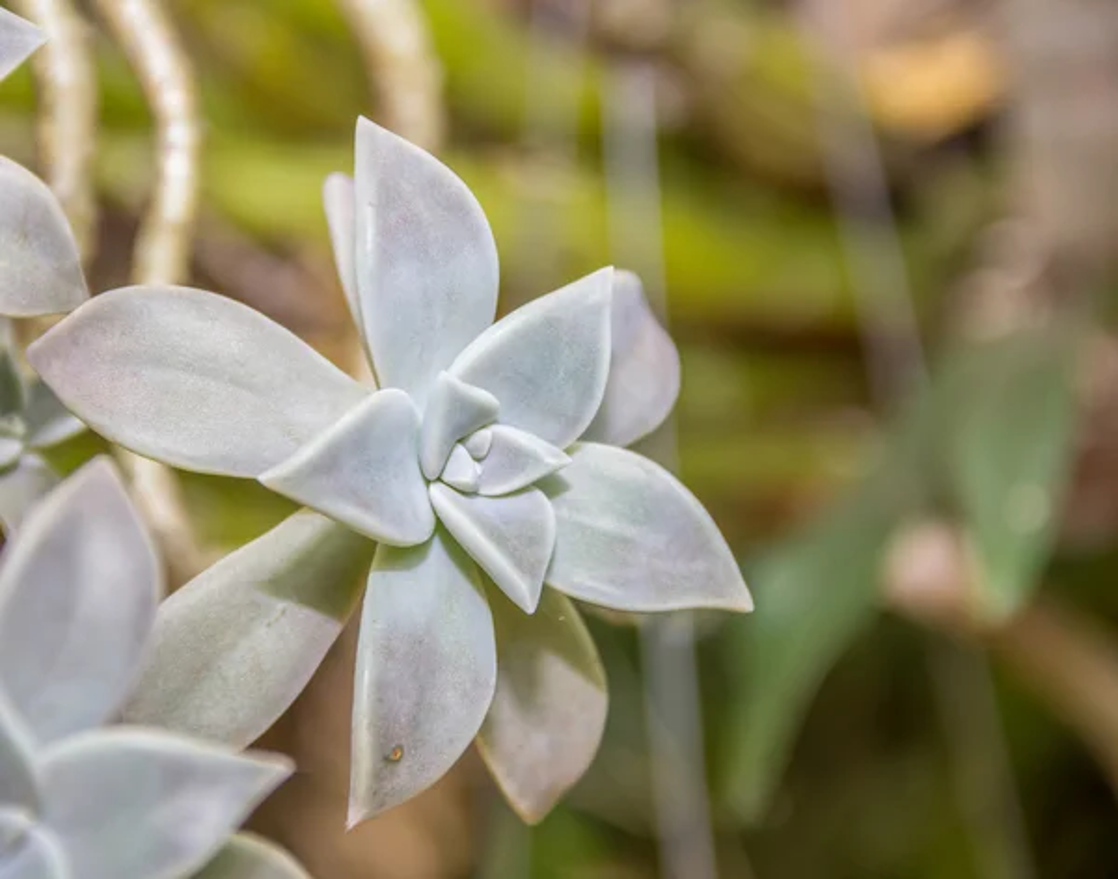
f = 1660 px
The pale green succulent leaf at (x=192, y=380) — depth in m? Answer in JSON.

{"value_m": 0.182}

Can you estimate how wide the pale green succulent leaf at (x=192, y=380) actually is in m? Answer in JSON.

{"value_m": 0.019}

